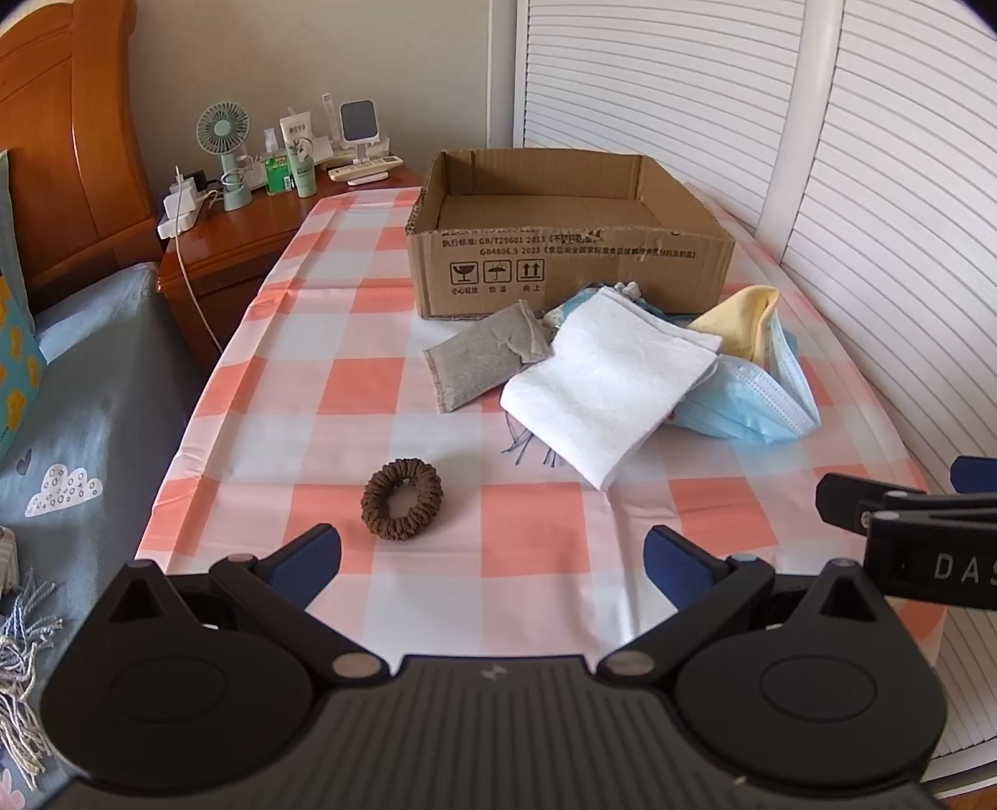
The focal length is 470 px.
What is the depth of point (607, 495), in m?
0.257
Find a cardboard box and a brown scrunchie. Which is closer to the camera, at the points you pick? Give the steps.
Cardboard box: pixel (552, 243), depth ≈ 31.7 cm
Brown scrunchie: pixel (413, 471), depth ≈ 25.2 cm
Depths: 25.2 < 31.7
Closer to the camera: brown scrunchie
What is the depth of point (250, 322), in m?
0.377
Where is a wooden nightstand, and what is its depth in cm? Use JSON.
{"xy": [230, 251], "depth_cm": 59.6}
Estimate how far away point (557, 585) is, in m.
0.221
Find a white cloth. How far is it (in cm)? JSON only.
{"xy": [621, 367], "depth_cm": 26.1}
